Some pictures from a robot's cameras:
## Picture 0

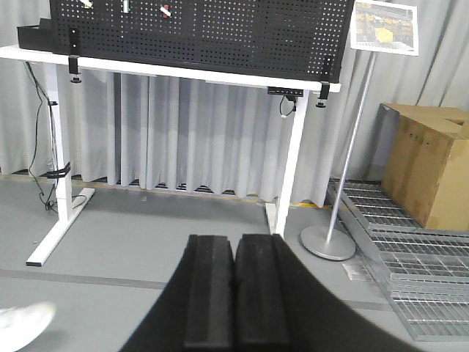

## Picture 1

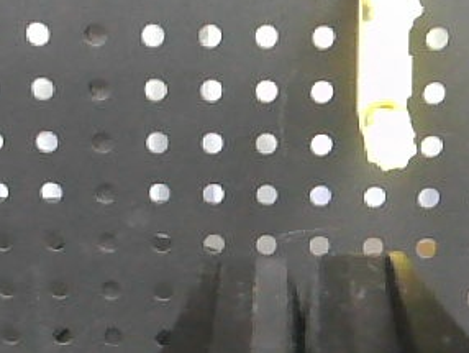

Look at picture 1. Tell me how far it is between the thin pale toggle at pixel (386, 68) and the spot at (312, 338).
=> 0.13 m
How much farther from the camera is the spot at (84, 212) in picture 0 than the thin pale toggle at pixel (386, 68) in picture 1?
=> 1.69 m
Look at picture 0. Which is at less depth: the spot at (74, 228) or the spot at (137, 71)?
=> the spot at (137, 71)
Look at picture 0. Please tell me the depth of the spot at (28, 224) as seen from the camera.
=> 1.73 m
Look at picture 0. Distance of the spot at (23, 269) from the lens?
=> 1.45 m
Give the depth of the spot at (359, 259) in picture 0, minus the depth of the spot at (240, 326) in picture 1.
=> 1.68 m
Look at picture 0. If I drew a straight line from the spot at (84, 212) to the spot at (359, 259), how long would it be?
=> 1.40 m
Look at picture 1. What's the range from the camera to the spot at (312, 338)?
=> 0.10 m
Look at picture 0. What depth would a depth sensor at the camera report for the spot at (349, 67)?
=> 1.91 m
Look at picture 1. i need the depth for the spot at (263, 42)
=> 0.23 m
